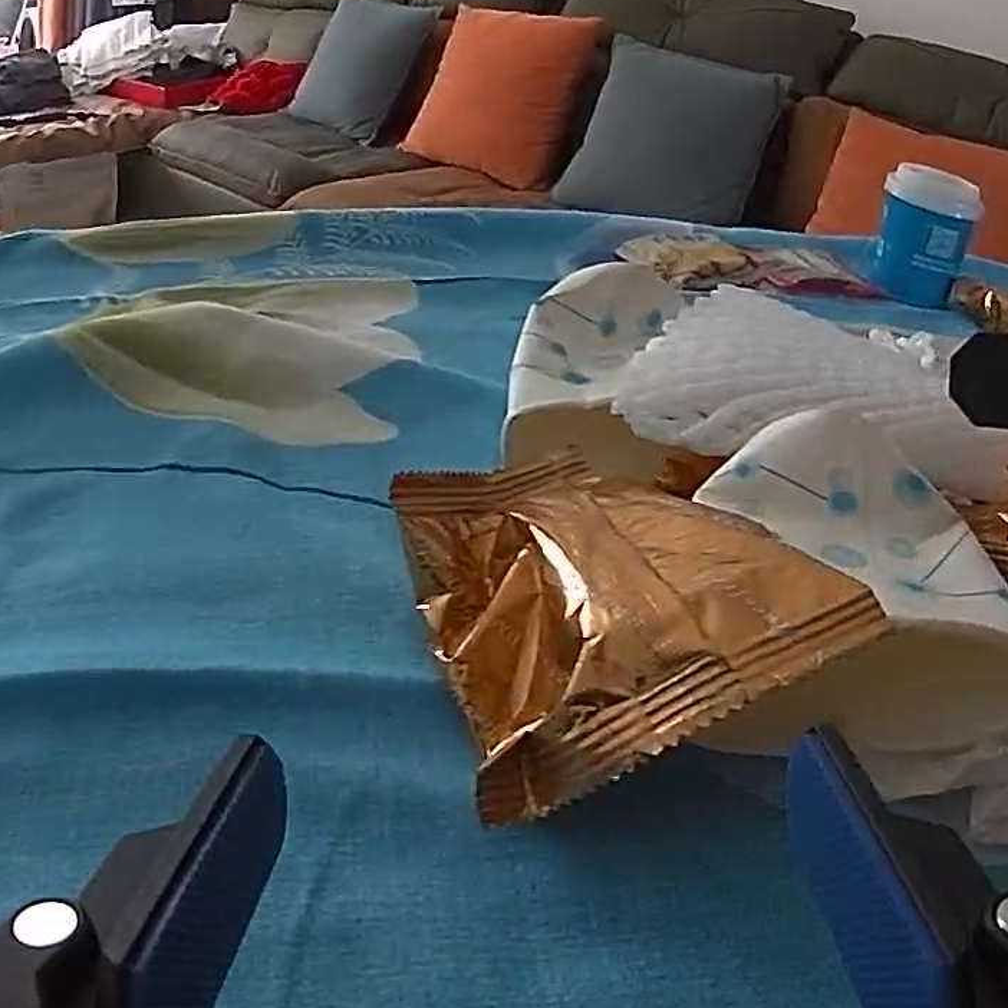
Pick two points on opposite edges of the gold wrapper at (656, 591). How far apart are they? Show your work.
Real size ≈ 7.5 cm
Edge pixels: (436, 656), (796, 550)
Apparent size = √((796 − 436)² + (656 − 550)²) = 375 px
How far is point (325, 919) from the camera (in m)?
0.140
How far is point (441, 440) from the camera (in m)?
0.275
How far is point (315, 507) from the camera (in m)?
0.239
